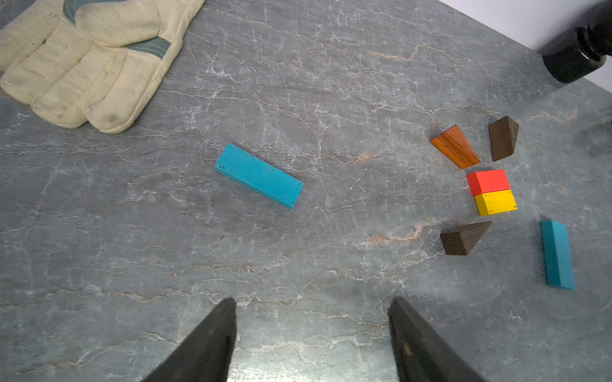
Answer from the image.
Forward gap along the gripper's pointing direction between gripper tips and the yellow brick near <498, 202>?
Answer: About 20.2 cm, forward only.
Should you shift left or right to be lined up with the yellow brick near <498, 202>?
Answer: From what I can see, right.
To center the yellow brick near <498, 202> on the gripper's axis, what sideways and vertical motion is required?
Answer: It's 26.9 cm to the right and 6.7 cm down.
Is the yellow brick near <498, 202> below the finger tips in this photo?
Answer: No.
